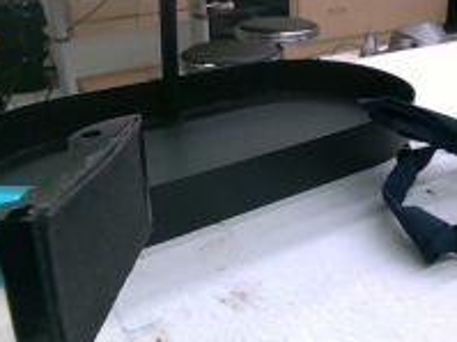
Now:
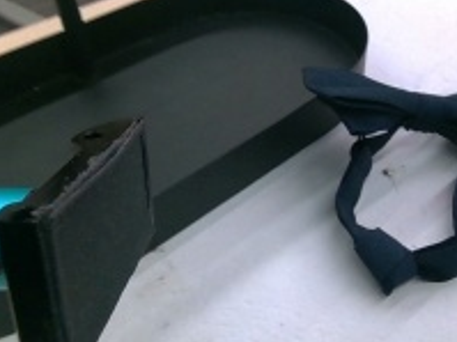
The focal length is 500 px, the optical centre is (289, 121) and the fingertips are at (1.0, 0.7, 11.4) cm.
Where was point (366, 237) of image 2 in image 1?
[408, 214]
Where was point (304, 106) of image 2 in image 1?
[354, 129]
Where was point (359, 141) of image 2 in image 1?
[405, 149]
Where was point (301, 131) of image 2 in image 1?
[354, 160]
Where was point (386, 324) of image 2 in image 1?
[427, 285]
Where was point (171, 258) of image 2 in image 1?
[231, 229]
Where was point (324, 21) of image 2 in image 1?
[377, 94]
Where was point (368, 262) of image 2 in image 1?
[410, 231]
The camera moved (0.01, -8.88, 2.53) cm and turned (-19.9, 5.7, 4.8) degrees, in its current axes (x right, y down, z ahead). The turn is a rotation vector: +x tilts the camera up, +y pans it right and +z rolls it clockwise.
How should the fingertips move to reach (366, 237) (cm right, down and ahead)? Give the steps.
Match in image 1: (408, 214)
Lens distortion: small
Corrected for the turn = (408, 214) rotated by (19.9, -5.7, -4.8) degrees = (356, 30)
Disparity in y = 30 − 237 = -207 px
Pixels from centre = 30 − 121 = -91 px
Depth = (focal length × move down − pixels from centre × move ahead) ÷ disparity = (500 × (-8.88) − (-91) × 2.53) ÷ (-207) = (-4440 − (-230.23)) ÷ (-207) = -4209.77 ÷ (-207) = 20.3 cm
Right of the camera = (x − centre x) × depth ÷ focal length = (366 − 289) × 20.3 ÷ 500 = 3.1 cm
Down from the camera = (y − centre y) × depth ÷ focal length = (237 − 121) × 20.3 ÷ 500 = 4.7 cm
Offset = (right, down, depth) − fingertips = (3.1, 4.7, 20.3) − (1.0, 0.7, 11.4) = (2.1, 4.0, 8.9) cm
Between the fingers? no
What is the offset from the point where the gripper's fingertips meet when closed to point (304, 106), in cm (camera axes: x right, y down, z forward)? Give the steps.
Match in image 1: (354, 129)
Lens distortion: small
Corrected for the turn = (354, 129) rotated by (19.9, -5.7, -4.8) degrees = (299, -54)
Disparity in y = -54 − 106 = -160 px
Pixels from centre = -54 − 121 = -175 px
Depth = (focal length × move down − pixels from centre × move ahead) ÷ disparity = (500 × (-8.88) − (-175) × 2.53) ÷ (-160) = (-4440 − (-442.75)) ÷ (-160) = -3997.25 ÷ (-160) = 25.0 cm
Right of the camera = (x − centre x) × depth ÷ focal length = (304 − 289) × 25.0 ÷ 500 = 0.8 cm
Down from the camera = (y − centre y) × depth ÷ focal length = (106 − 121) × 25.0 ÷ 500 = -0.8 cm
Offset = (right, down, depth) − fingertips = (0.8, -0.8, 25.0) − (1.0, 0.7, 11.4) = (-0.2, -1.5, 13.6) cm
Between the fingers? no
